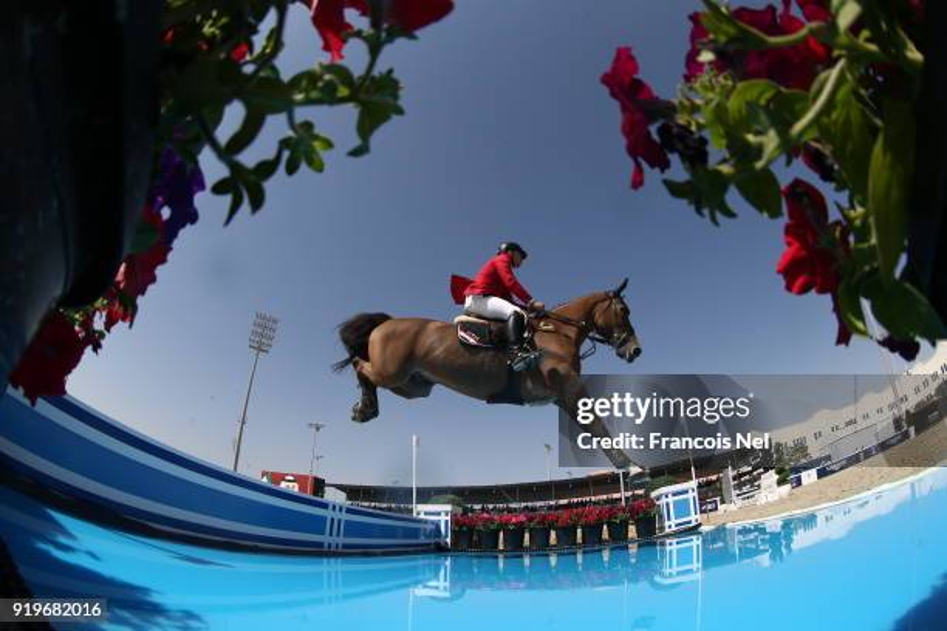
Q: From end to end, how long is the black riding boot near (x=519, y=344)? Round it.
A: Estimated 0.45 m.
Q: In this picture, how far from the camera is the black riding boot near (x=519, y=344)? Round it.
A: Looks like 4.78 m.
